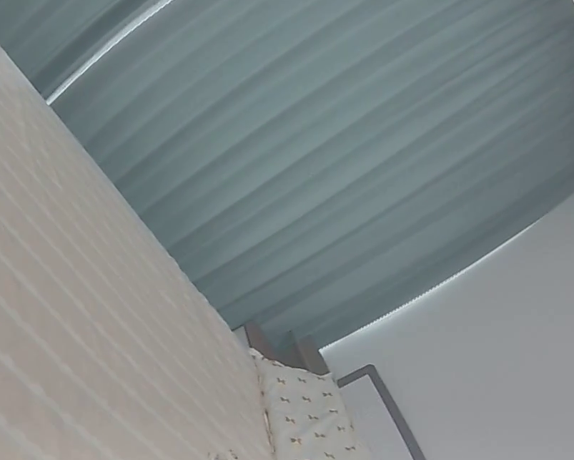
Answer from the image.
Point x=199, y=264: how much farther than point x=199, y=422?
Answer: 0.99 m
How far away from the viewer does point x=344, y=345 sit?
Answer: 1.97 m
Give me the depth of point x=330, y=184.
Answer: 1.77 m
